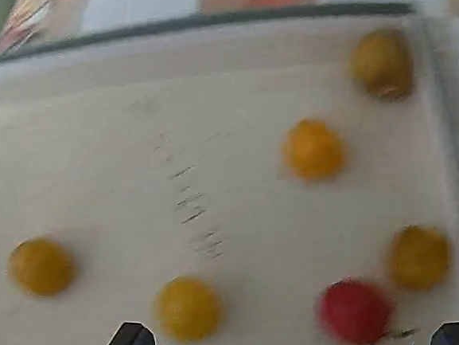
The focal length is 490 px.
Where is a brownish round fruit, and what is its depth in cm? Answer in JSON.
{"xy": [41, 267], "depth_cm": 16.2}
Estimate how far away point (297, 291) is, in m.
0.171
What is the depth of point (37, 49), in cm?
18.4
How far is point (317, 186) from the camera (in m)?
0.186
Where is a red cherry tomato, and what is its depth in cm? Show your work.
Location: (355, 310)
Endpoints: (318, 304), (389, 320)
Apparent size = √((389 − 318)² + (320 − 304)²) = 73 px
Physical size ≈ 2.3 cm
Distance = focal length × physical size / apparent size = 490 × 2.3 / 73 = 15.4 cm
